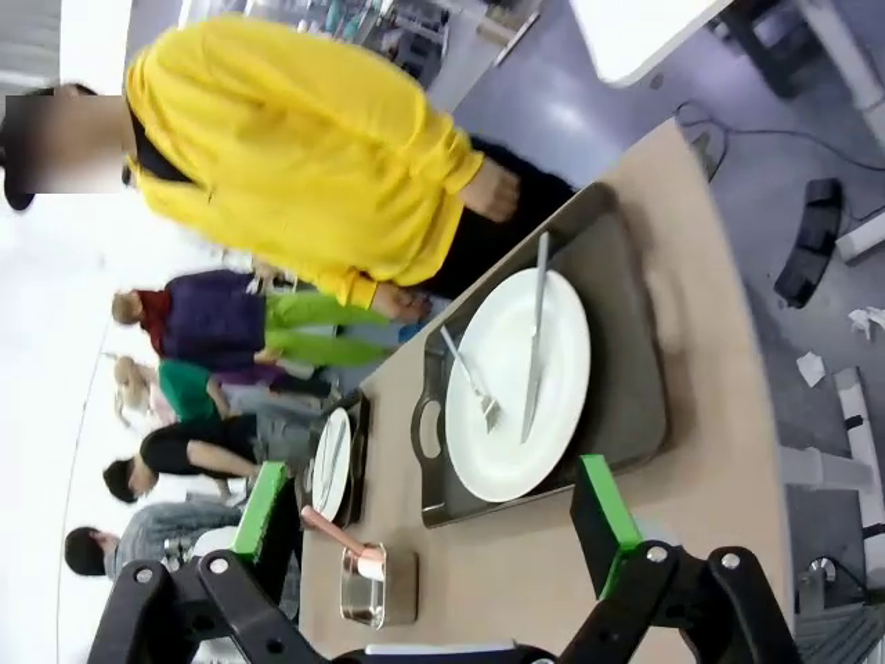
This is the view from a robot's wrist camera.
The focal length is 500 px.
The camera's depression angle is 25°.
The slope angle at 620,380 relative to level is 1°.
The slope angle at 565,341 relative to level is 12°.
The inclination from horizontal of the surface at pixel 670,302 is 0°.
